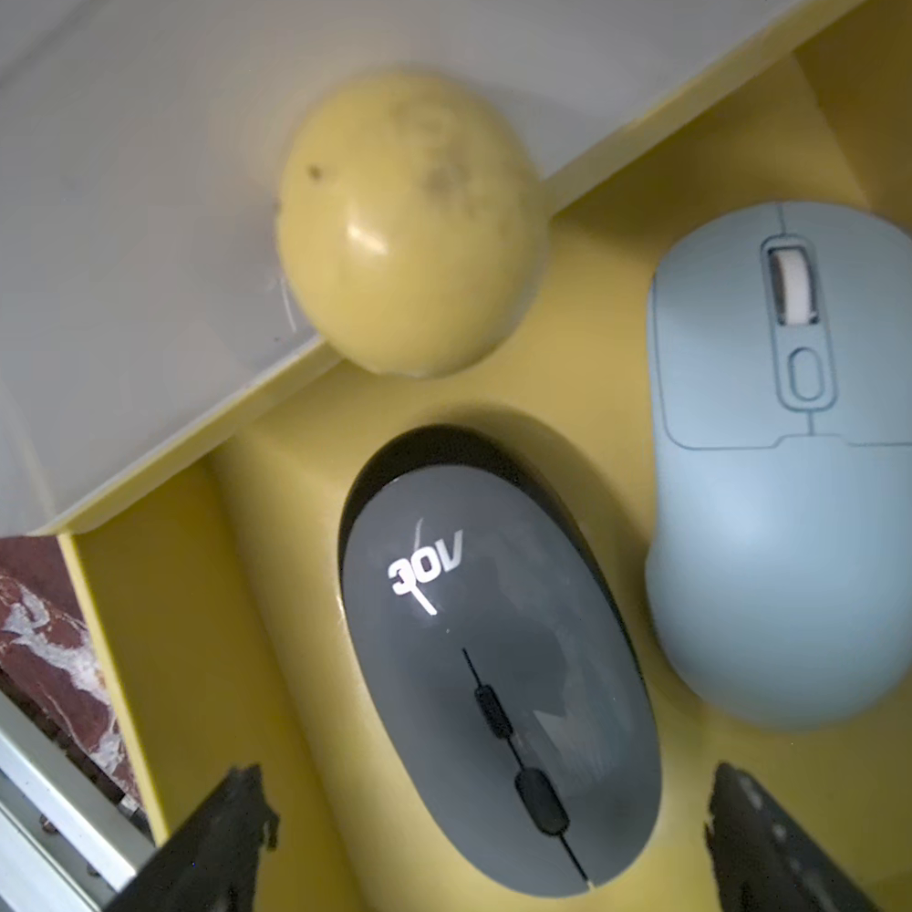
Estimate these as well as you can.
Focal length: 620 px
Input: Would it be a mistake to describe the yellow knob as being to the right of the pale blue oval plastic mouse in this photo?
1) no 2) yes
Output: 2
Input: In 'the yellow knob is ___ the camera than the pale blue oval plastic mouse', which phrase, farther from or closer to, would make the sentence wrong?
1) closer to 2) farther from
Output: 2
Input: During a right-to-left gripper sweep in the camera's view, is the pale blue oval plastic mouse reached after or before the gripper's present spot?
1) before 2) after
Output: 1
